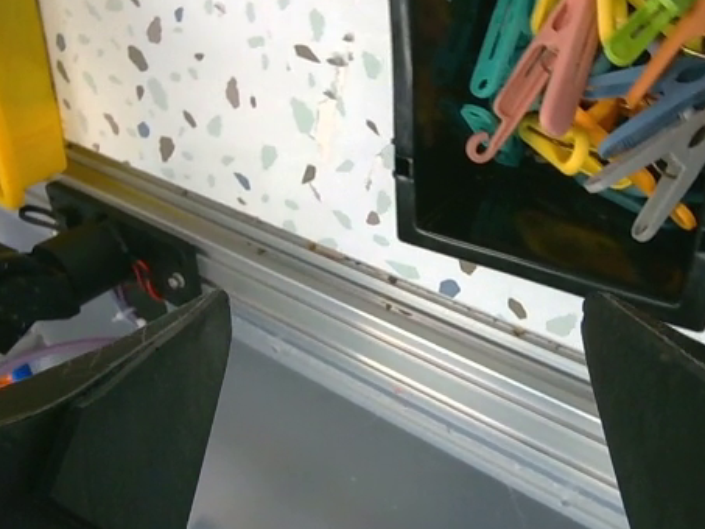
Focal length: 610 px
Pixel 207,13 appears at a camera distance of 0.372m.
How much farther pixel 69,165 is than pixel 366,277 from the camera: 0.177m.
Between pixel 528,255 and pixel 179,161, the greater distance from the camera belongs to pixel 179,161.
